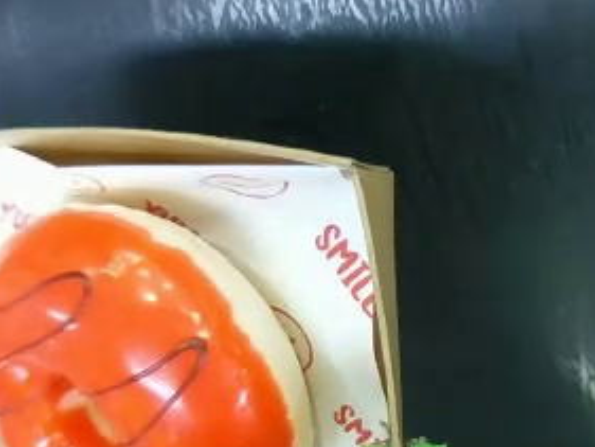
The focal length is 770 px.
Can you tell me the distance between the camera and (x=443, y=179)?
0.229m

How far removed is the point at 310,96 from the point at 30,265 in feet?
0.373

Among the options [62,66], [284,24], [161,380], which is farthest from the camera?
[62,66]

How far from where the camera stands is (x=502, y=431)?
25.5 cm

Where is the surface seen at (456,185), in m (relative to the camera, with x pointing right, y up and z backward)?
(0.048, 0.012, -0.228)

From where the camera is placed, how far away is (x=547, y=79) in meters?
0.210

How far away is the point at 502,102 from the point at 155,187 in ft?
0.380

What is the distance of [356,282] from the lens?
144 millimetres

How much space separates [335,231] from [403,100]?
0.310 ft

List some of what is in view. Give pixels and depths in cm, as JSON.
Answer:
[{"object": "red donut", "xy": [134, 414], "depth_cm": 13.6}, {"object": "black tray", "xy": [555, 77], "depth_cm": 21.0}]

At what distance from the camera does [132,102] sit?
0.245 meters

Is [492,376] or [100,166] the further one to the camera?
[492,376]

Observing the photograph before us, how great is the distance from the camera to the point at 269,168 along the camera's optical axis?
0.450 ft

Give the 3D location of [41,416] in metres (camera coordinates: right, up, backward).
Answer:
(-0.054, -0.039, -0.150)

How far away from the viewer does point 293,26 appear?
22.3cm

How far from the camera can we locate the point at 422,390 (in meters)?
0.257

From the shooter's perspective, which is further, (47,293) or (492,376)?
(492,376)
